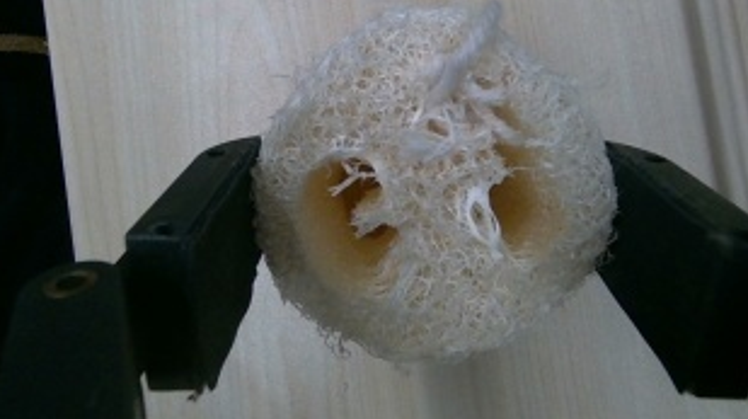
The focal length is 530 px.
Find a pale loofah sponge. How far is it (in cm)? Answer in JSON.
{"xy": [434, 180], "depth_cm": 7.8}
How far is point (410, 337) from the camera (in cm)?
7.9
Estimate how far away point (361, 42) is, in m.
0.081
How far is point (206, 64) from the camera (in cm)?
17.6
